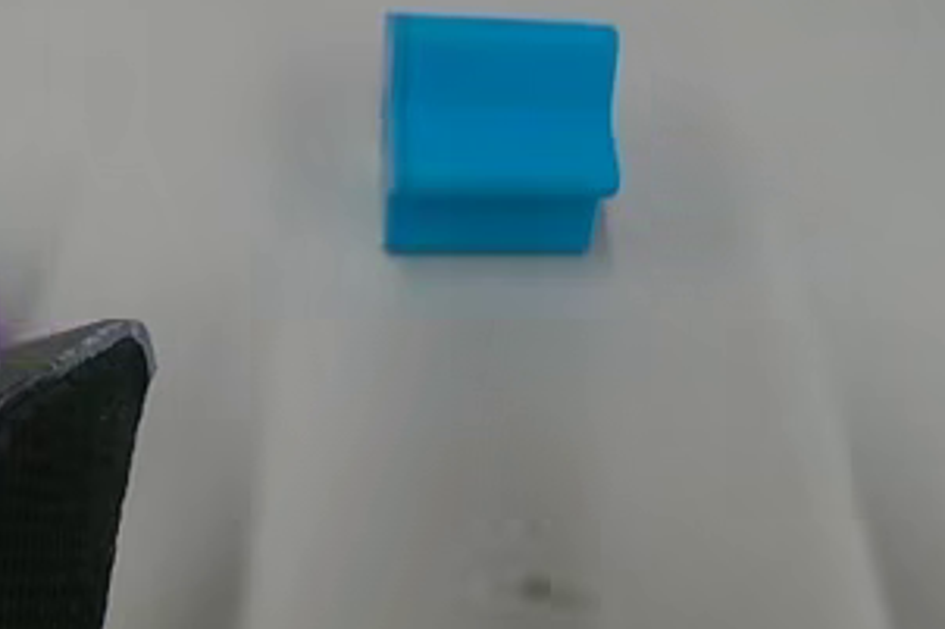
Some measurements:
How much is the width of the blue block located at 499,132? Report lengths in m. 0.029 metres
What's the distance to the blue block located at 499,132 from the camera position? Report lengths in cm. 15.5 centimetres
